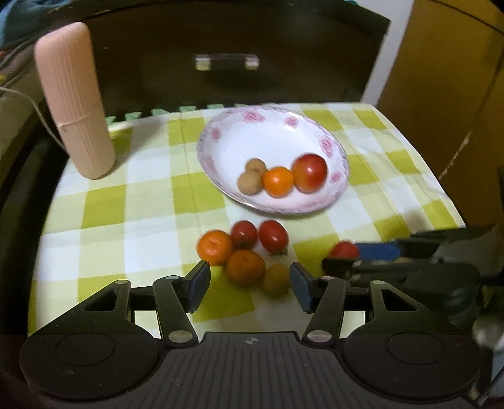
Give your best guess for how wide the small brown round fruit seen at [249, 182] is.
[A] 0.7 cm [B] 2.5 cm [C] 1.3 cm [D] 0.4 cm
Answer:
[B]
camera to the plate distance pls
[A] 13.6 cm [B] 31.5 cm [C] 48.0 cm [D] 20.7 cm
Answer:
[B]
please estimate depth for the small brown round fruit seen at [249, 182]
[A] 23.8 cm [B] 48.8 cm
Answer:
[A]
